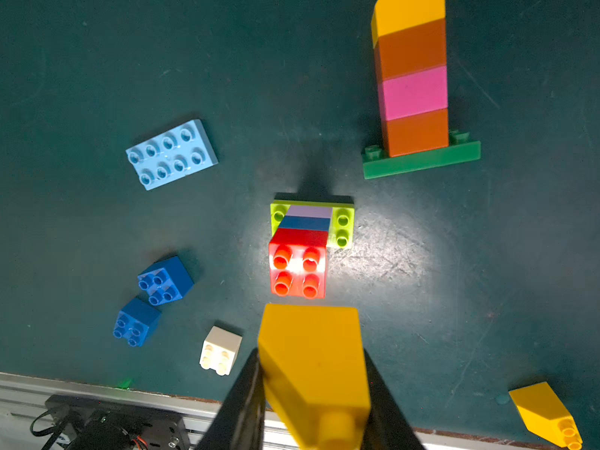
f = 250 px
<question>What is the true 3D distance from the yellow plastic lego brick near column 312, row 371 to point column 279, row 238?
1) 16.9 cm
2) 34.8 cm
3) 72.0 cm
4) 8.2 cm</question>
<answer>4) 8.2 cm</answer>
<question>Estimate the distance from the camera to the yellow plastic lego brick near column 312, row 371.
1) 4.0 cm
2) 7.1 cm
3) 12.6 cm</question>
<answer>2) 7.1 cm</answer>
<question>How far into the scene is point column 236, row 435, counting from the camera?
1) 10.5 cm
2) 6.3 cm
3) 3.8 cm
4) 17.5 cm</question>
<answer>2) 6.3 cm</answer>
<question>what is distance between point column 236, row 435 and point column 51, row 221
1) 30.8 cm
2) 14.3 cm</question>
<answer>1) 30.8 cm</answer>
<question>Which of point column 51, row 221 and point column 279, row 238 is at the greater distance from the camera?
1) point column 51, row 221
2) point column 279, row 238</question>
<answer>1) point column 51, row 221</answer>
